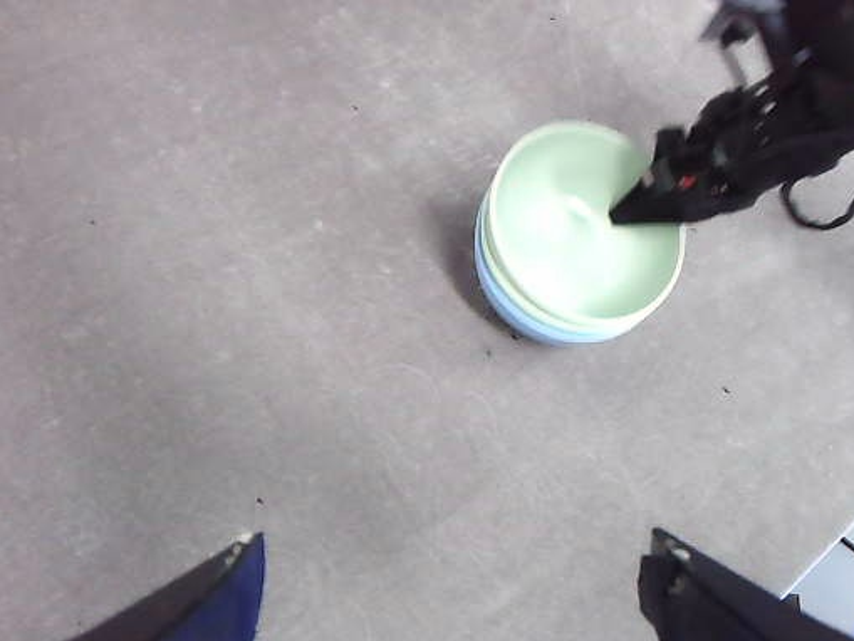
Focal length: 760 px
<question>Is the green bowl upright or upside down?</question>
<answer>Upright</answer>
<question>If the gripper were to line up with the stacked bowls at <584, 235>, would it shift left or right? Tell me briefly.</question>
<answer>Right, as far as I can tell.</answer>
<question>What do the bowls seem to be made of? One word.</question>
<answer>Plastic</answer>
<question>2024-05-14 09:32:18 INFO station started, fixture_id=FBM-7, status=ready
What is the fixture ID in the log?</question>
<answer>FBM-7</answer>
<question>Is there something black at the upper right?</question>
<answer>Yes, a black mechanical arm or gripper is at the upper right.</answer>
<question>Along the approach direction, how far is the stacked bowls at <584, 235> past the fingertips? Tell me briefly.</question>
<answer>0.439 meters along the approach axis.</answer>
